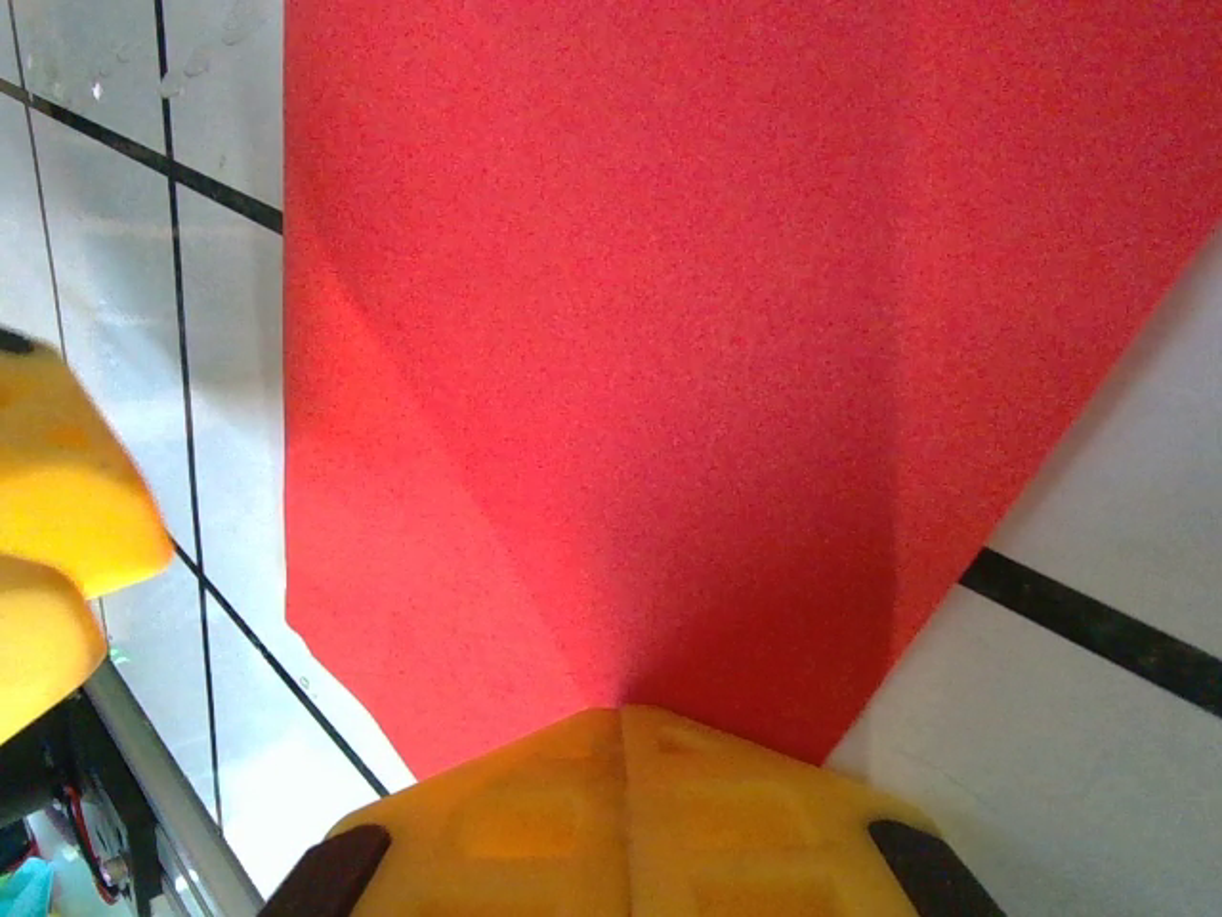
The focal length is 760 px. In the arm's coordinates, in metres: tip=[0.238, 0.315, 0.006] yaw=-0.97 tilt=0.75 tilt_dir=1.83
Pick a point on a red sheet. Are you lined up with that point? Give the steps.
Red sheet: at (701, 310)
Going straight down, the gripper lands at: (629, 743)
Error right in the image ≈ 0.013 m
Error up in the image ≈ 0.053 m
Image right, in the arm's axes = (cos(yaw), sin(yaw)) = (cos(-0.97), sin(-0.97)) = (0.565, -0.825)
Image up, in the arm's axes = (-sin(yaw), cos(yaw)) = (0.825, 0.565)
Move = error right · image right + error up · image up = 0.013 · (0.565, -0.825) + 0.053 · (0.825, 0.565) = (0.051, 0.019) m
Goal = tip + move = (0.238, 0.315) + (0.051, 0.019) = (0.289, 0.334) m
Length of the move = √(0.051² + 0.019²) = 0.054 m
Lined up (within 0.02 m)? 0.054 ≥ 0.02, so no
